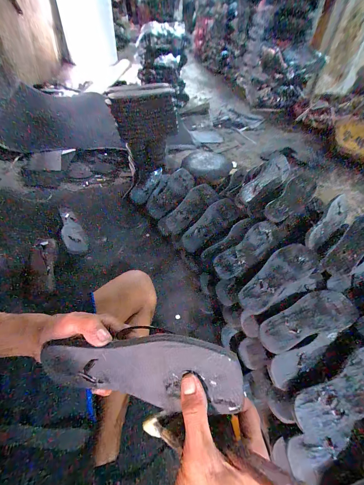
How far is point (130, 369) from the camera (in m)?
0.245
